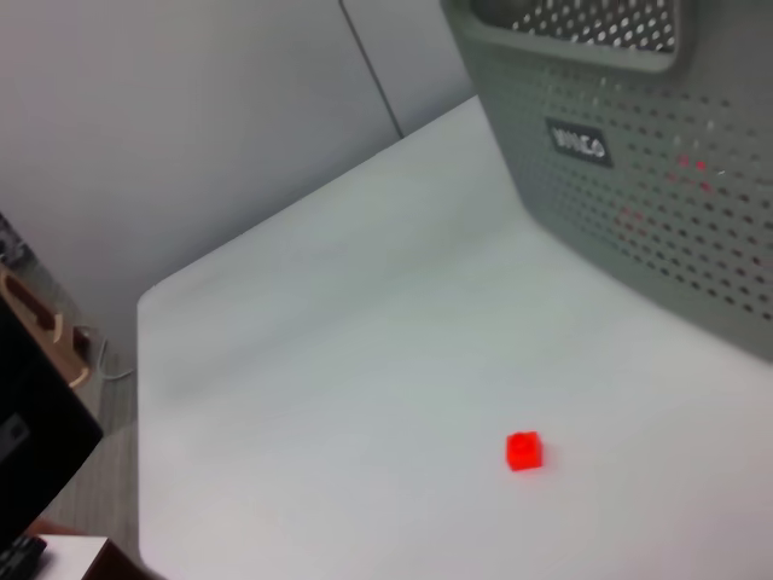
What's the distance from my viewpoint to the small red block? Measure in inches. Roughly is fine.
14 in

